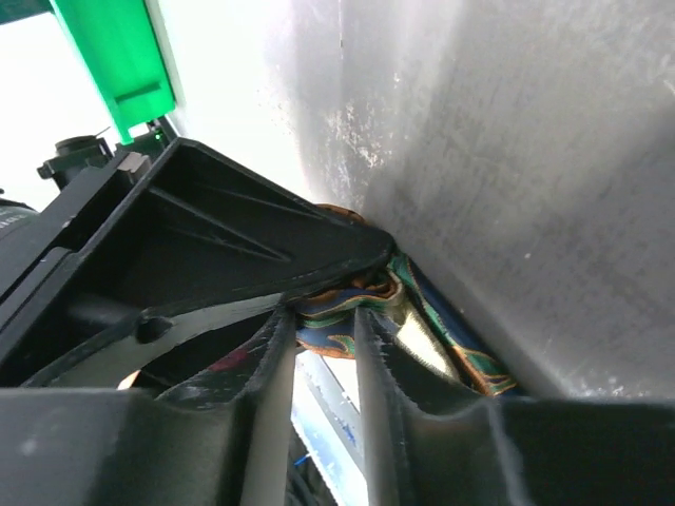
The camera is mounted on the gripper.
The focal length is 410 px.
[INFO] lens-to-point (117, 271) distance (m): 0.12
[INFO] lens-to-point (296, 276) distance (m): 0.13
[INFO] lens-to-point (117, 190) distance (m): 0.13
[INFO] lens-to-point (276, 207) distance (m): 0.14
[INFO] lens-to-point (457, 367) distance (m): 0.13
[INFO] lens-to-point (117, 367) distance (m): 0.11
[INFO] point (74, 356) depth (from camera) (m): 0.10
